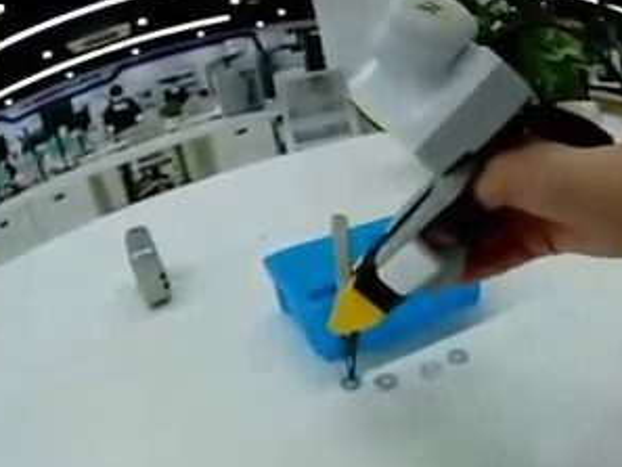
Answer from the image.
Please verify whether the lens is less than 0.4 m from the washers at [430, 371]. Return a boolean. True
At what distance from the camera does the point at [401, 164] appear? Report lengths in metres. 0.850 m.
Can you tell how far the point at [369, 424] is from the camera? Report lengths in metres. 0.255 m.
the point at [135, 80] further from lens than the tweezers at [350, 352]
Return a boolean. True
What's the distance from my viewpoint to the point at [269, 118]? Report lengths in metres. 2.679 m.
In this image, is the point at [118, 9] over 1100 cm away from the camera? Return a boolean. False
